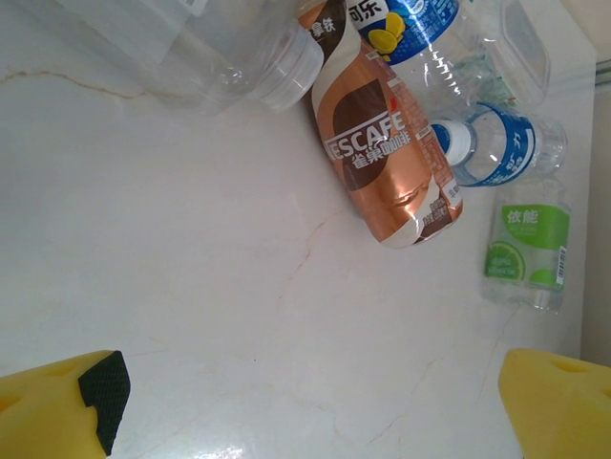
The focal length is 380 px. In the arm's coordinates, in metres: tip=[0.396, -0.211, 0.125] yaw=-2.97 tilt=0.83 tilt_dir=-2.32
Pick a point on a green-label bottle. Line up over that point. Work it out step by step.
Green-label bottle: pixel (527, 244)
Spot straight below the gripper: (164, 308)
Gap right in the image ≈ 0.313 m
Gap up in the image ≈ 0.023 m
Image right, in the arm's axes = (cos(yaw), sin(yaw)) = (cos(-2.97), sin(-2.97)) = (-0.985, -0.171)
Image up, in the arm's axes = (-sin(yaw), cos(yaw)) = (0.171, -0.985)
Move = gap right × image right + gap up × image up = 0.313 × (-0.985, -0.171) + 0.023 × (0.171, -0.985) = (-0.304, -0.076) m
Target = tip + move = (0.396, -0.211) + (-0.304, -0.076) = (0.092, -0.287) m
Length of the move = √((-0.304)² + (-0.076)²) = 0.313 m
Already lined up (within 0.02 m)? 0.313 ≥ 0.02, so no
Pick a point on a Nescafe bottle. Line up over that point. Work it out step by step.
Nescafe bottle: pixel (391, 154)
Spot straight below the gripper: (164, 308)
Gap right in the image ≈ 0.099 m
Gap up in the image ≈ 0.074 m
Image right, in the arm's axes = (cos(yaw), sin(yaw)) = (cos(-2.97), sin(-2.97)) = (-0.985, -0.171)
Image up, in the arm's axes = (-sin(yaw), cos(yaw)) = (0.171, -0.985)
Move = gap right × image right + gap up × image up = 0.099 × (-0.985, -0.171) + 0.074 × (0.171, -0.985) = (-0.085, -0.090) m
Target = tip + move = (0.396, -0.211) + (-0.085, -0.090) = (0.311, -0.301) m
Length of the move = √((-0.085)² + (-0.090)²) = 0.124 m
Already lined up (within 0.02 m)? 0.124 ≥ 0.02, so no
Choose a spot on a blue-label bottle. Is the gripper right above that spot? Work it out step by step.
Blue-label bottle: pixel (496, 143)
Spot straight below the gripper: (164, 308)
Gap right in the image ≈ 0.207 m
Gap up in the image ≈ 0.095 m
Image right, in the arm's axes = (cos(yaw), sin(yaw)) = (cos(-2.97), sin(-2.97)) = (-0.985, -0.171)
Image up, in the arm's axes = (-sin(yaw), cos(yaw)) = (0.171, -0.985)
Move = gap right × image right + gap up × image up = 0.207 × (-0.985, -0.171) + 0.095 × (0.171, -0.985) = (-0.188, -0.129) m
Target = tip + move = (0.396, -0.211) + (-0.188, -0.129) = (0.208, -0.340) m
Length of the move = √((-0.188)² + (-0.129)²) = 0.228 m
Lined up (within 0.02 m)? 0.228 ≥ 0.02, so no
